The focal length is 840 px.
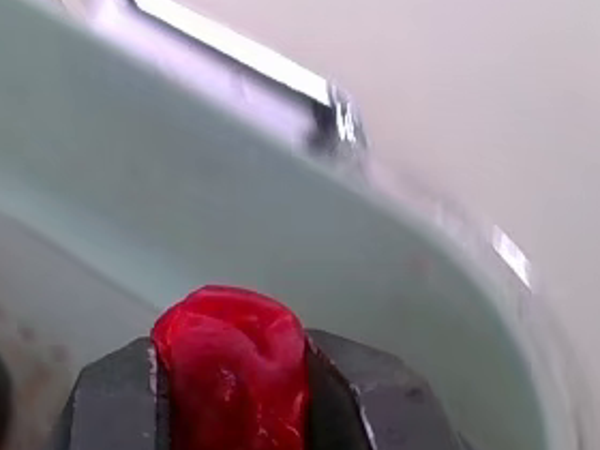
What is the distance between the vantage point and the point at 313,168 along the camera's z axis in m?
0.134

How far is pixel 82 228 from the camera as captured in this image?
0.593 feet

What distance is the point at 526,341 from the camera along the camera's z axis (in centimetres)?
13.6

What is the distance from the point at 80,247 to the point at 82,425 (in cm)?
11.6

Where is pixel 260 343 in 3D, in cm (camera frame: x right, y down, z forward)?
(-0.4, 1.2, 8.7)

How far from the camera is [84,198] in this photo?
17.5cm

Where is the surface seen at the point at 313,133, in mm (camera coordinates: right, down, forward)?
(2, -14, 134)

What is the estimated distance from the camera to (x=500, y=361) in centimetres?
13.6

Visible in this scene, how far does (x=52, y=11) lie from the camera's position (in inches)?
5.29

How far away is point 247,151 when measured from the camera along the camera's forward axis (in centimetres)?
13.7

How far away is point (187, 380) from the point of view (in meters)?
0.084

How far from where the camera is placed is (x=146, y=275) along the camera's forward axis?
18.0 cm

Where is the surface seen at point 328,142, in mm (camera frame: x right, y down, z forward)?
(4, -13, 134)
